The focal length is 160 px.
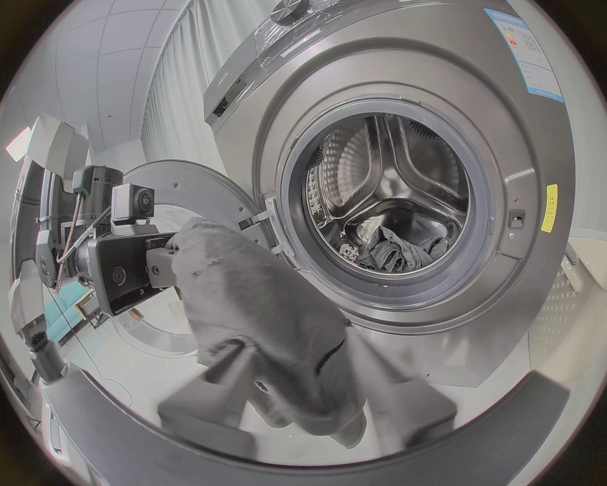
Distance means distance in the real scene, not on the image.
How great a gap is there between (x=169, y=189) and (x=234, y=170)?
0.474ft

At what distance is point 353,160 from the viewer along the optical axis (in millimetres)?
462

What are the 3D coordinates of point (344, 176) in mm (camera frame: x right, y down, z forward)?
(131, -219, 509)

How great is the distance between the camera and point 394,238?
0.387 m

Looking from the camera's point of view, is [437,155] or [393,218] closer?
[437,155]

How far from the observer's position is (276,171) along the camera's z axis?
283 millimetres

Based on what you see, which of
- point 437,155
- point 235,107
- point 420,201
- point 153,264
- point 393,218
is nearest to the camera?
point 153,264

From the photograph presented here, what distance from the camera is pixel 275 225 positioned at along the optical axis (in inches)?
13.64

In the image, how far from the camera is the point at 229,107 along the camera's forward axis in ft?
0.821

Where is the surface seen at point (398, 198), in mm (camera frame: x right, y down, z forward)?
(270, -126, 423)

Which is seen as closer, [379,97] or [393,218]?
[379,97]

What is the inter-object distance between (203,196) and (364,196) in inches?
17.25

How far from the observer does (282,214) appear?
1.056 ft

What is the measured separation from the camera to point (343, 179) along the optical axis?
516mm

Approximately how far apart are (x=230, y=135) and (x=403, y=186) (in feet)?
1.459

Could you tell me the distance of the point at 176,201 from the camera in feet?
0.814

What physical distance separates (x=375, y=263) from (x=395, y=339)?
180mm

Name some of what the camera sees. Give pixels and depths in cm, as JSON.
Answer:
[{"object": "steel drum", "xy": [392, 171], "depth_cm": 39.5}]
